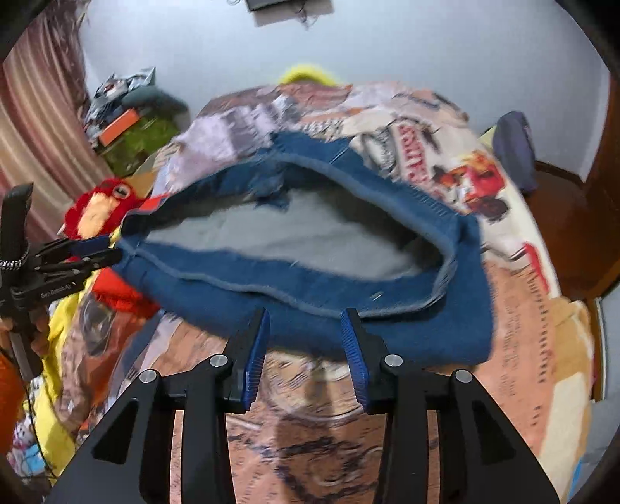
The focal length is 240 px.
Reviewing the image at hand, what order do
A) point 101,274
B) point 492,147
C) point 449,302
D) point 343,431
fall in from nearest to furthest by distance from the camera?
point 343,431 → point 449,302 → point 101,274 → point 492,147

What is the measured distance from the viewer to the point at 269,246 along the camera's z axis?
231 millimetres

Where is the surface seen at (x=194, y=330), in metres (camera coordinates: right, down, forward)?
(-0.113, 0.078, 0.224)

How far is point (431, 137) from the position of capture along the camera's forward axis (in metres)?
0.362

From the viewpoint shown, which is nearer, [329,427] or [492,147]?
[329,427]

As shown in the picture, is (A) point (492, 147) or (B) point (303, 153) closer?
(B) point (303, 153)

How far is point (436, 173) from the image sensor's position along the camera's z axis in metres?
0.351

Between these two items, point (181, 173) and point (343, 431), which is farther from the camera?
point (181, 173)

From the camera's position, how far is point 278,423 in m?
0.154

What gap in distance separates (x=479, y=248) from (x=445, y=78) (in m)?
1.250

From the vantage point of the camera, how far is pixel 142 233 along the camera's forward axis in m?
0.286

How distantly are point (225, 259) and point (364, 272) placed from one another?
0.133m

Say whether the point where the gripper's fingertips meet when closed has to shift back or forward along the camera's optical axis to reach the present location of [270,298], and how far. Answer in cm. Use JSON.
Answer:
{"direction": "forward", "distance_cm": 6.3}

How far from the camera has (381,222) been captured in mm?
217

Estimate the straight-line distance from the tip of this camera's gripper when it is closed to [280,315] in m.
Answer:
0.060

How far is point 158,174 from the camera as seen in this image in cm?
53.4

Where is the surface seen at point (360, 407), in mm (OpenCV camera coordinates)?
(46, 120, 157)

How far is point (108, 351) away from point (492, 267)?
56.4cm

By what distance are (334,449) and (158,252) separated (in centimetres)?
27.7

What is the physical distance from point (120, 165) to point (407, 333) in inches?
72.86

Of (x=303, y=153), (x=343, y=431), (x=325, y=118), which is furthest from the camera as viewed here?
(x=325, y=118)

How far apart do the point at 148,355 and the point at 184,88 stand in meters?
1.686

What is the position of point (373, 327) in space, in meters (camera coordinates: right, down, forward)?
(0.052, 0.052, 0.163)

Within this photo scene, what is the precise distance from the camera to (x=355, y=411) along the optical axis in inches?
6.13

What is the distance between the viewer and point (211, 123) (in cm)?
48.8

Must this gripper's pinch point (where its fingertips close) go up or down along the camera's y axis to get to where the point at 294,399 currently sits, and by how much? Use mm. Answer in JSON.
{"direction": "down", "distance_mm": 79}

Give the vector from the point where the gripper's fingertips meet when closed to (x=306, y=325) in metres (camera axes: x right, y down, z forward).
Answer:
(0.002, 0.017, 0.048)
